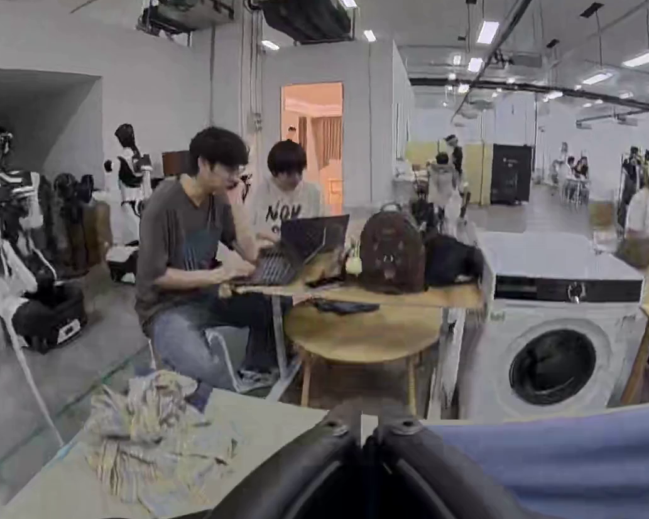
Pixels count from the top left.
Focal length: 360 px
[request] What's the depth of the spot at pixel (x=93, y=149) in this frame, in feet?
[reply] 12.7 feet
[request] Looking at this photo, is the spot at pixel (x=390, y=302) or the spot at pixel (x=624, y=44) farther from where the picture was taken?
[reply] the spot at pixel (x=624, y=44)
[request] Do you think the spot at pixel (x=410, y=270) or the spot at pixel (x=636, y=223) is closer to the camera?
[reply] the spot at pixel (x=410, y=270)
